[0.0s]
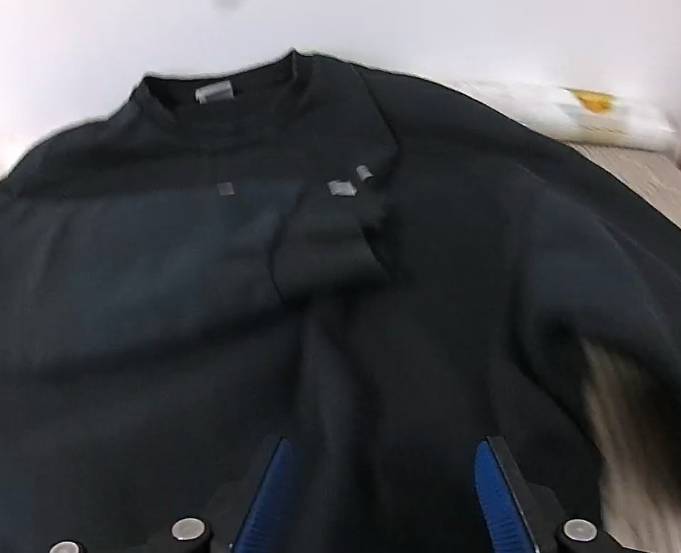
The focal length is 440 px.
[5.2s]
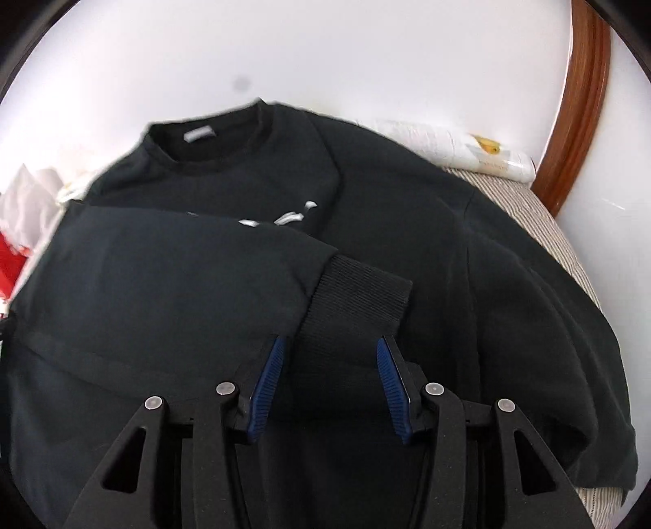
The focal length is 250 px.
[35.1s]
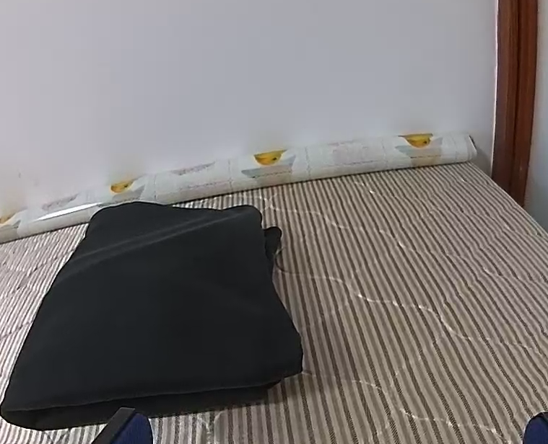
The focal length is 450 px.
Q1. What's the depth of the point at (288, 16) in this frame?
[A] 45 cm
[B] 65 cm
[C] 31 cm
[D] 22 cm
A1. B

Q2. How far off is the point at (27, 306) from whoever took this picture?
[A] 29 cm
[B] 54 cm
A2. B

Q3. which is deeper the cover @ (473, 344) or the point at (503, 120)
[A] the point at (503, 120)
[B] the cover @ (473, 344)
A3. A

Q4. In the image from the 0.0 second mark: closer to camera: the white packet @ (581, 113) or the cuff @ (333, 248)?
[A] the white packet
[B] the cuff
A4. B

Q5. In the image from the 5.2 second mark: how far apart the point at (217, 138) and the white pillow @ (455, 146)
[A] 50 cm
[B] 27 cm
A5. B

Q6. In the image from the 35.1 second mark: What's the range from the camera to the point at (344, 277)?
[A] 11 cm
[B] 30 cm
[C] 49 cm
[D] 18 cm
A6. C

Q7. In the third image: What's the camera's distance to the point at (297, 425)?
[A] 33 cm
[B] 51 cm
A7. A

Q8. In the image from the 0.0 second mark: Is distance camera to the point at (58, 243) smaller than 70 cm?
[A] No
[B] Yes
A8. B

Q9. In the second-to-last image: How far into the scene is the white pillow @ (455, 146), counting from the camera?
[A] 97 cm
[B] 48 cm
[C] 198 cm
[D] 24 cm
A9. D

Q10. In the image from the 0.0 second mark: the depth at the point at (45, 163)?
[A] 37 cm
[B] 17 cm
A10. A

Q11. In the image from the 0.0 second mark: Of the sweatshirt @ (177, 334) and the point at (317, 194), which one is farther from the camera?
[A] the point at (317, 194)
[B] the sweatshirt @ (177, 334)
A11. A

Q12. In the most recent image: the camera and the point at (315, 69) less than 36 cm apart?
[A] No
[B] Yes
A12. A

